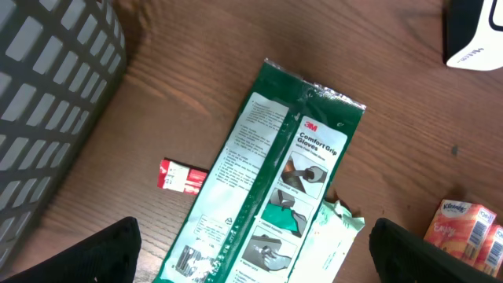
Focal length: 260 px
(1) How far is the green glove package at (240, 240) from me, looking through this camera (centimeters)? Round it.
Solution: 28 cm
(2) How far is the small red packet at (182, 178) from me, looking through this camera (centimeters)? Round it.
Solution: 30 cm
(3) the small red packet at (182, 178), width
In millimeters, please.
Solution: 31 mm
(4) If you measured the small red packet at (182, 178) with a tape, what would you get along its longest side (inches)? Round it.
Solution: 2 in
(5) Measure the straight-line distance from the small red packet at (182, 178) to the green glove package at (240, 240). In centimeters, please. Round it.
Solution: 10 cm
